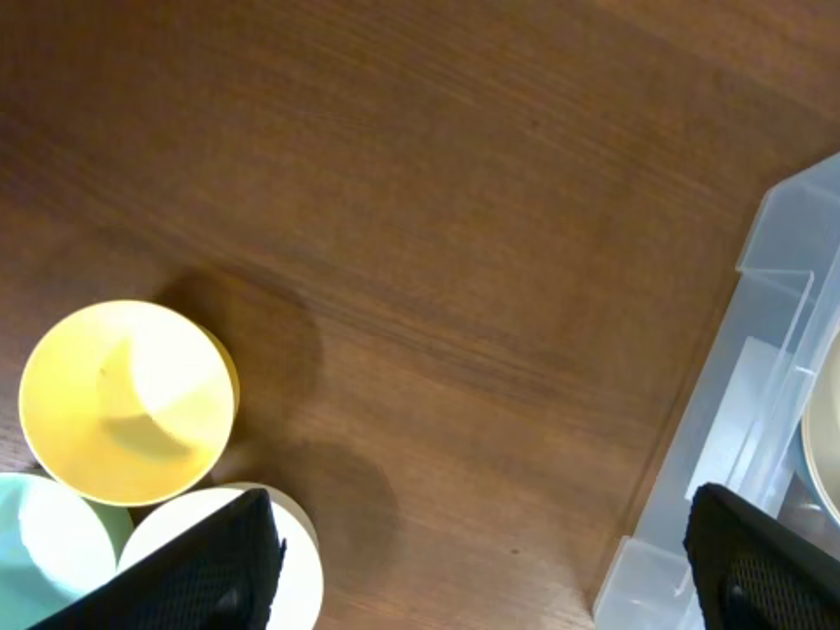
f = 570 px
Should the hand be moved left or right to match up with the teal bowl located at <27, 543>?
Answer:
Left, I think.
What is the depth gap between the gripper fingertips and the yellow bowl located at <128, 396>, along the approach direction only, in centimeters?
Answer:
Roughly 23.9cm.
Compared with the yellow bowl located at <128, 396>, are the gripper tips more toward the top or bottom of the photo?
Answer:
The gripper tips are closer to the bottom edge than the yellow bowl located at <128, 396>.
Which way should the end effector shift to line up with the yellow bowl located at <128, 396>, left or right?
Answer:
Left, no doubt.
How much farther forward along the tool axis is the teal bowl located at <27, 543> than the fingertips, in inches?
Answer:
About 7.7in, forward only.
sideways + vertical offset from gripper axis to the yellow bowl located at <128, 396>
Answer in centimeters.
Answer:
Move 23.8cm to the left and 13.8cm down.
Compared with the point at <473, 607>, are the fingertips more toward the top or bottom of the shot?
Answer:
The fingertips are nearer the top of the shot than the point at <473, 607>.
